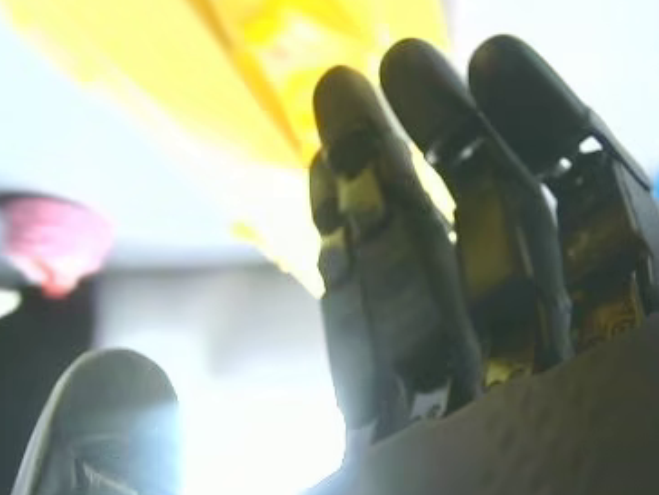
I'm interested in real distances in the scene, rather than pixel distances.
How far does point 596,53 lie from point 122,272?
0.40 metres

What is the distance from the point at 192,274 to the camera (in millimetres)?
499

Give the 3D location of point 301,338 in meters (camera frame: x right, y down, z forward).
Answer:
(-0.022, 0.072, 0.467)

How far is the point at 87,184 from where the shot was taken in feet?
1.17

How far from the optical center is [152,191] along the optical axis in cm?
35.9

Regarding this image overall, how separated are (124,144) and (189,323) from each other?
217 millimetres

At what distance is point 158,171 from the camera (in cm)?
33.6

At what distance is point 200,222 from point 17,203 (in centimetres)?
10.4

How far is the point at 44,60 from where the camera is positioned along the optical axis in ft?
0.83

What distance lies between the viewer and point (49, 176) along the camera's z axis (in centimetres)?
34.7

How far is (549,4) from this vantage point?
208 millimetres

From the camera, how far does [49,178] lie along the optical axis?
1.146 feet

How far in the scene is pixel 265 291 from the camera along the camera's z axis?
481 millimetres

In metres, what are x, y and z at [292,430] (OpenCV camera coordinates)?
(-0.029, 0.145, 0.460)

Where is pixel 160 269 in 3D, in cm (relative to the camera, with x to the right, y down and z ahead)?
(-13.4, 1.9, 49.0)
